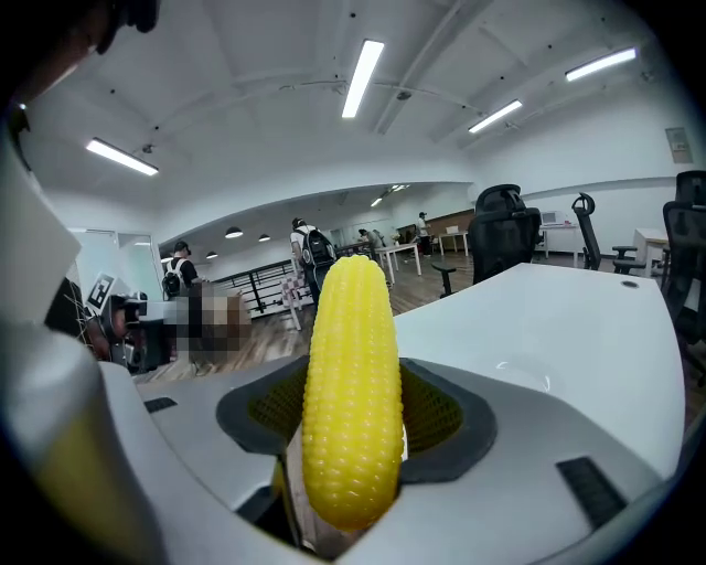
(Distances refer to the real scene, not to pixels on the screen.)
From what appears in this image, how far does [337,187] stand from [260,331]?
3115 millimetres

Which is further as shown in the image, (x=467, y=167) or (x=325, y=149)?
(x=467, y=167)

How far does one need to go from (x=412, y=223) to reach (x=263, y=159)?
493.1 centimetres

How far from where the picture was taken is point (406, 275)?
154.65 inches

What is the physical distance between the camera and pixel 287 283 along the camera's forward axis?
82.77 inches

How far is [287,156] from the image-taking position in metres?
2.824

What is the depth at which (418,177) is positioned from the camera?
3580mm

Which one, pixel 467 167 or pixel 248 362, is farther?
pixel 467 167

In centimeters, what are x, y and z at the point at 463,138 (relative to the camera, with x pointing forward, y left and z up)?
(311.2, -279.6, 358.6)

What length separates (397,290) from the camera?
9.936 ft

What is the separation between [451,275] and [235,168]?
4.912 meters

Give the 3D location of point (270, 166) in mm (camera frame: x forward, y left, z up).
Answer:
(2789, 1701, 2238)

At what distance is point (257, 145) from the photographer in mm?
2582

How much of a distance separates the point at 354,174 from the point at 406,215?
307.7 centimetres

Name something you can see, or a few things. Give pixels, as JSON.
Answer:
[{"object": "yellow corn cob", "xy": [350, 385]}, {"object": "clear plate", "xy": [528, 374]}]

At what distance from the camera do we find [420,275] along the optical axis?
3632 millimetres

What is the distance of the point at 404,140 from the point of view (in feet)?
10.777

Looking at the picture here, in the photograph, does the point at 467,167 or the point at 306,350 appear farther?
the point at 467,167
